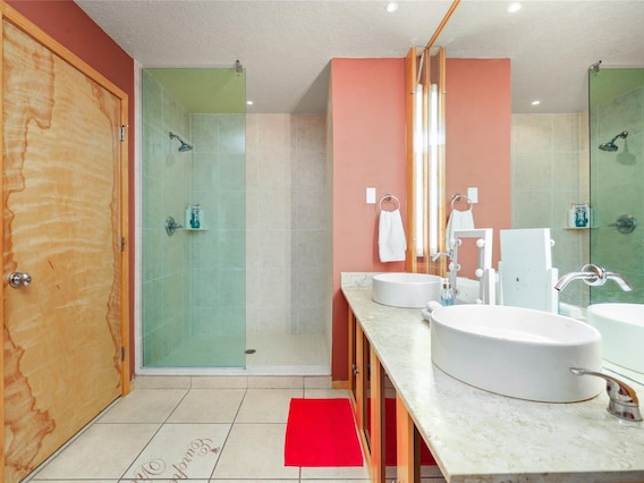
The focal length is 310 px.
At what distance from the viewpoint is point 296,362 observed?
2420 millimetres

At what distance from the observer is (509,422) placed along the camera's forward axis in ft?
1.97

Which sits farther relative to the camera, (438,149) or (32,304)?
(438,149)

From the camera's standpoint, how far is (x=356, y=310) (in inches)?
61.5

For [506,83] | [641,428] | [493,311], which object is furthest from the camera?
[506,83]

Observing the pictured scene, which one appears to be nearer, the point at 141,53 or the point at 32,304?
the point at 32,304

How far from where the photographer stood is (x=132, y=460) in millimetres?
1479

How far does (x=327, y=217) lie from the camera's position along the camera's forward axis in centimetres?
265

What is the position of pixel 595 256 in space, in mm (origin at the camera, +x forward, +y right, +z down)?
(817, 722, 41)

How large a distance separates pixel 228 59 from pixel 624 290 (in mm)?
2455

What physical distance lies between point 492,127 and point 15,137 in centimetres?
202

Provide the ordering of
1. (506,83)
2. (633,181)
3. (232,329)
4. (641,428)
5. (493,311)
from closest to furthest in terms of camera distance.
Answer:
(641,428)
(633,181)
(493,311)
(506,83)
(232,329)

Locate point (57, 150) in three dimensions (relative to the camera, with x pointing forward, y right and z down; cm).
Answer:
(152, -132, -45)

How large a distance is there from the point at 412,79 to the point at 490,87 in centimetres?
77

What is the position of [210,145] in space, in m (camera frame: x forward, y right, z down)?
(2.52, -0.92, -0.78)

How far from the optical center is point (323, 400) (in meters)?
2.03

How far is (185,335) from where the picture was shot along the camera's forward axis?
2575 mm

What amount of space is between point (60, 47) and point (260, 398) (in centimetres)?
227

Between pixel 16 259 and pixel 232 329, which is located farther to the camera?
pixel 232 329

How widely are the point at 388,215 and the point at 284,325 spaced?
5.52 feet

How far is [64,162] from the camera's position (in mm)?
1561

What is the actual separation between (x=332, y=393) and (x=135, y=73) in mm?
2673

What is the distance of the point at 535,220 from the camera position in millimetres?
1049
